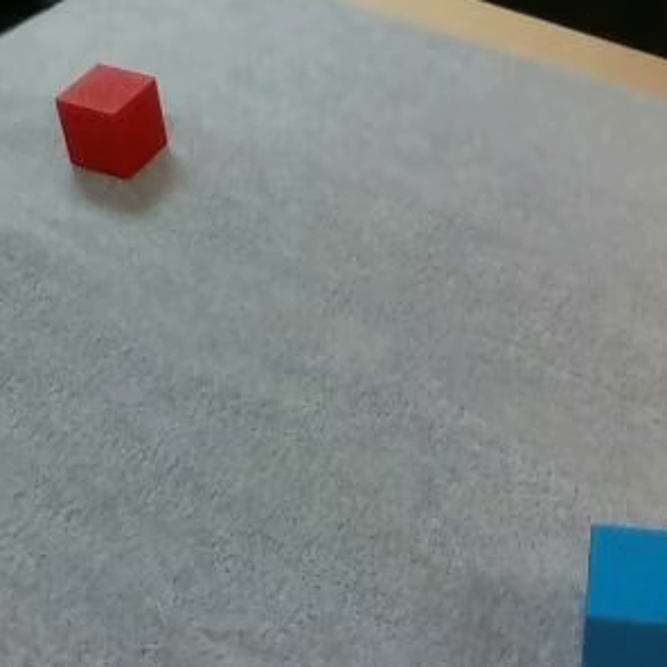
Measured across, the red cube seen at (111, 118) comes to 5.2 cm.
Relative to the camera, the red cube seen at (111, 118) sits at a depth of 70.1 cm.
